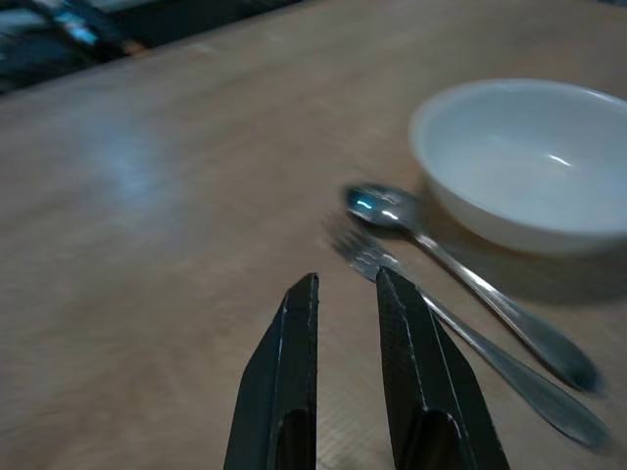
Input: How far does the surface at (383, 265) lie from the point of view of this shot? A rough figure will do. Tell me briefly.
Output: Maybe 0.24 metres.
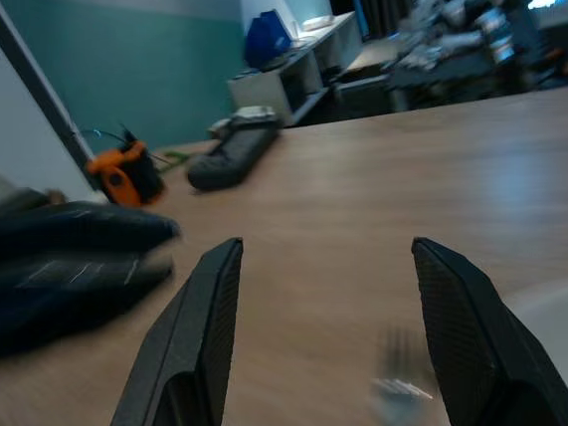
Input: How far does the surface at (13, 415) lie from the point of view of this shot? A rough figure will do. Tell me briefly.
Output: Maybe 0.31 metres.
